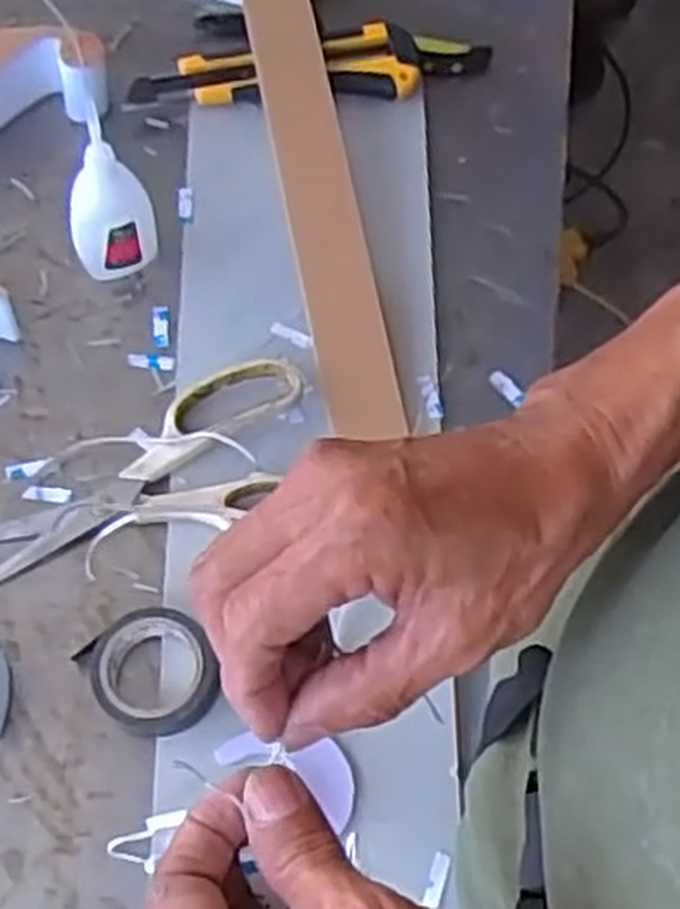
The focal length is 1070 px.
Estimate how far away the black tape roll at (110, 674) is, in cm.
49.9
